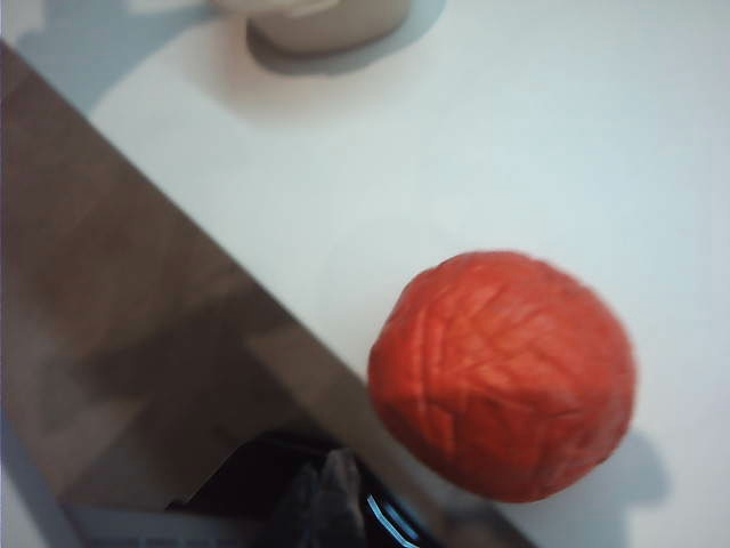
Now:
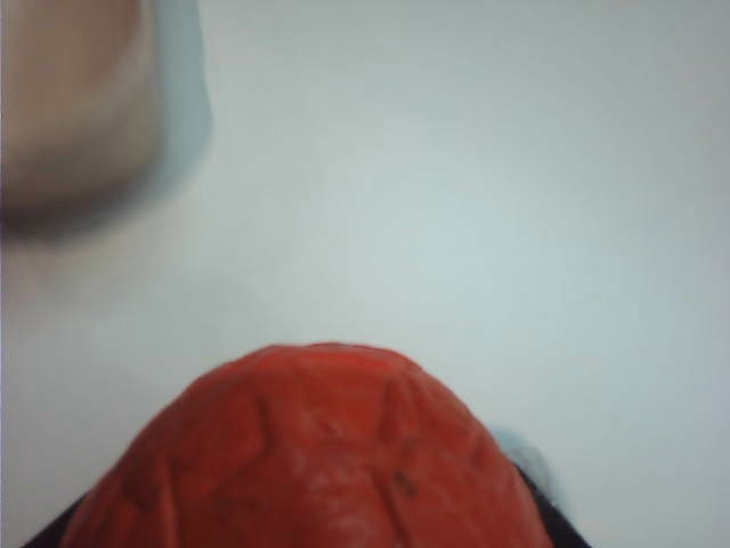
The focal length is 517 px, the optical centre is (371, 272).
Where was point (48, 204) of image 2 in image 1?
[332, 44]
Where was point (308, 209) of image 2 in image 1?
[533, 45]
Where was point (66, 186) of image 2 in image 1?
[352, 26]
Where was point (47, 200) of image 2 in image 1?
[335, 39]
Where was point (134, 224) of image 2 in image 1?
[393, 59]
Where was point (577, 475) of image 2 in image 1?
out of view
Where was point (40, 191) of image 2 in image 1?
[335, 28]
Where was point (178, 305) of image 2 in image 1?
[429, 116]
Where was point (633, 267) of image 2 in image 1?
out of view
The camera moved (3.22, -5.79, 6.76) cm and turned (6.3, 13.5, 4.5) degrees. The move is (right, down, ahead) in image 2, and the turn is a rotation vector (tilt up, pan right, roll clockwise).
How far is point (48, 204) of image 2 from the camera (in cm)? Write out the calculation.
Match in image 1: (332, 44)
Lens distortion: small
With the camera's turn undone = (332, 44) rotated by (-6.3, -13.5, -4.5) degrees = (193, 108)
Shift in x = 193 - 48 = 145 px
Pixels from centre = 193 - 371 = -178 px
Depth = (focal length * move right - pixels from centre * move ahead) / shift = (517 * 3.22 - (-178) * 6.76) / 145 = (1664.74 - (-1203.28)) / 145 = 2868.02 / 145 = 19.8 cm
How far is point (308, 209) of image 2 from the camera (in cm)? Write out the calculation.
Match in image 1: (533, 45)
Lens distortion: small
With the camera's turn undone = (533, 45) rotated by (-6.3, -13.5, -4.5) degrees = (388, 111)
Shift in y = 111 - 209 = -98 px
Pixels from centre = 111 - 272 = -161 px
Depth = (focal length * move down - pixels from centre * move ahead) / shift = (517 * (-5.79) - (-161) * 6.76) / (-98) = (-2993.43 - (-1088.36)) / (-98) = -1905.07 / (-98) = 19.4 cm
